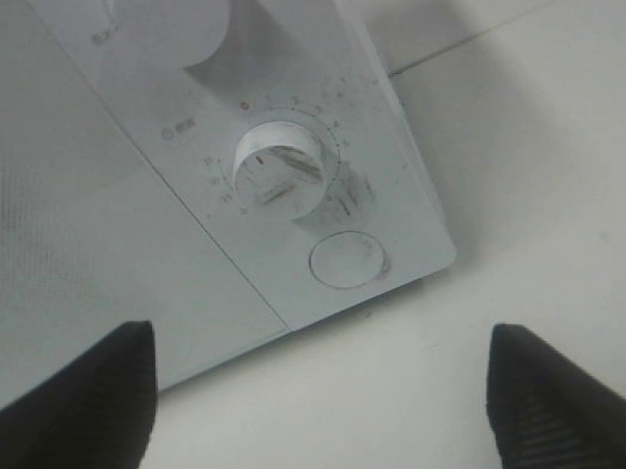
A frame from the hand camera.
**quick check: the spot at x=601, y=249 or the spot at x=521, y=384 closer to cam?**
the spot at x=521, y=384

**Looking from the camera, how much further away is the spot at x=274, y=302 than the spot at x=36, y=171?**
5.2 cm

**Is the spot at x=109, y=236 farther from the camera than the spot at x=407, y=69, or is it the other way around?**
the spot at x=407, y=69

